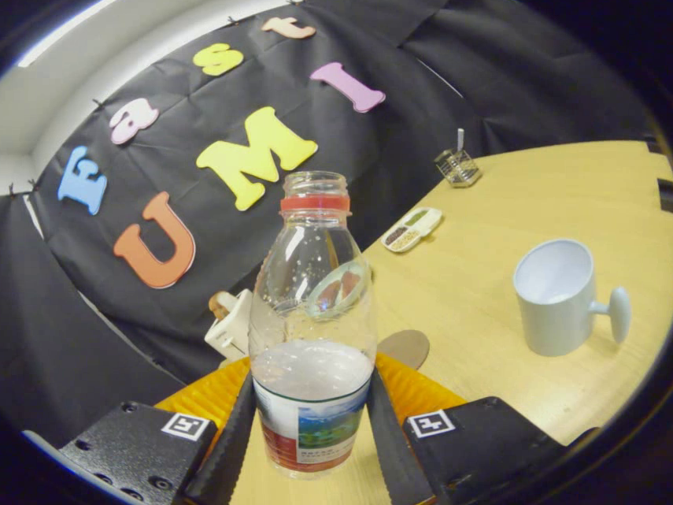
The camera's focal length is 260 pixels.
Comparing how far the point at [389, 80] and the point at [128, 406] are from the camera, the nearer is the point at [128, 406].
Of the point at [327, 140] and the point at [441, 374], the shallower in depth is the point at [441, 374].
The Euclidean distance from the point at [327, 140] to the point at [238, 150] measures 29.9 centimetres.
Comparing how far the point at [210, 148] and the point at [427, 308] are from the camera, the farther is the point at [210, 148].
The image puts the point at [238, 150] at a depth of 75.5 centimetres.
